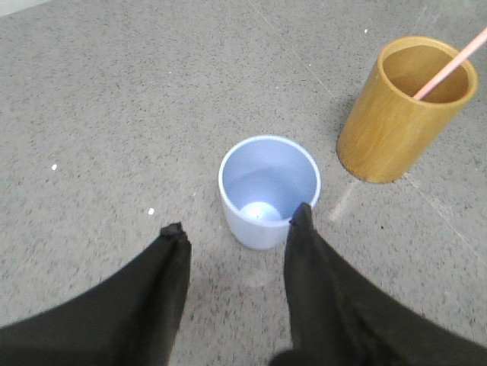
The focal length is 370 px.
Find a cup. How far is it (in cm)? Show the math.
Location: (389, 127)
Opposite edges: (345, 165), (451, 46)
Apparent size = √((451 - 345)² + (165 - 46)²) = 159 px
Physical size ≈ 14.8 cm
Distance = focal length × physical size / apparent size = 370 × 14.8 / 159 = 34.4 cm
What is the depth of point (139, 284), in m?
0.08
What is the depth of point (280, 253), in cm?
36.3
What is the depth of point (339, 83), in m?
0.47
